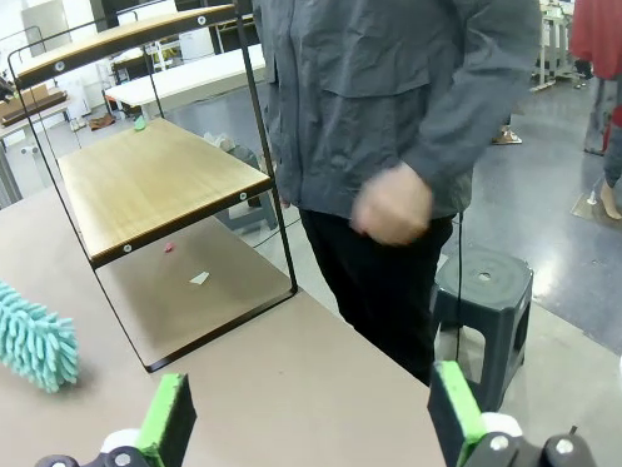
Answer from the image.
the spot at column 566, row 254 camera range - 1743 mm.
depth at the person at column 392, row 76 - 557 mm.
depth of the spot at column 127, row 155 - 614 mm.
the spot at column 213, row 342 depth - 504 mm.
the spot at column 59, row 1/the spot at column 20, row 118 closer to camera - The spot at column 20, row 118.
